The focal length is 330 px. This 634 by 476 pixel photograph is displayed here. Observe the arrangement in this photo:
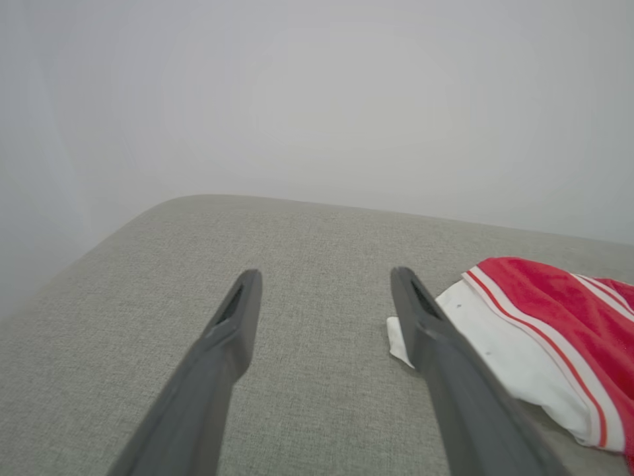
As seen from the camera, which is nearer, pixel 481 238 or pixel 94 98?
pixel 481 238

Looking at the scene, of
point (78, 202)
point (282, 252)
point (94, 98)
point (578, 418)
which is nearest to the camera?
point (578, 418)

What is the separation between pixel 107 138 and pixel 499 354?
2.391ft

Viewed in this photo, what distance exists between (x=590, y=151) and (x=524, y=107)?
141 mm

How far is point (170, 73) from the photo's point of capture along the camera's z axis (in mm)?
556

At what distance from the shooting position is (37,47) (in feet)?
1.88

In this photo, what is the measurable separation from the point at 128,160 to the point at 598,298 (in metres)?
0.75

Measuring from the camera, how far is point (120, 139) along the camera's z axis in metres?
0.63

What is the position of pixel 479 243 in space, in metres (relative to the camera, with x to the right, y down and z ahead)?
(0.193, 0.007, 0.383)

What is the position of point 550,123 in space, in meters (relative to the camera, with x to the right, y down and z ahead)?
(0.374, -0.183, 0.501)

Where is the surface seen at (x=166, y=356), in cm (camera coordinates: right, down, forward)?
(-11.0, 8.6, 24.3)

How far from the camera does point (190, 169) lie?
0.64m

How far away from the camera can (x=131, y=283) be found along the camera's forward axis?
0.32m

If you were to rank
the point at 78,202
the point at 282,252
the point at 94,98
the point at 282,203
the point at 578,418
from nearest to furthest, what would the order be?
the point at 578,418
the point at 282,252
the point at 282,203
the point at 94,98
the point at 78,202

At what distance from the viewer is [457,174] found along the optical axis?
55.8 centimetres

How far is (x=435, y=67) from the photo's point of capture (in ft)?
1.59

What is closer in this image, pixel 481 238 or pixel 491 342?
pixel 491 342

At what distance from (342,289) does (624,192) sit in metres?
0.57

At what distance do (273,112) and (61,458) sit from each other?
1.656 feet

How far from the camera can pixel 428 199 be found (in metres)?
0.59

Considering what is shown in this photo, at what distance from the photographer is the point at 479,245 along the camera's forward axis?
0.38 m

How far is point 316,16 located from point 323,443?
0.53m

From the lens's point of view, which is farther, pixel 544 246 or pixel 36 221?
pixel 36 221
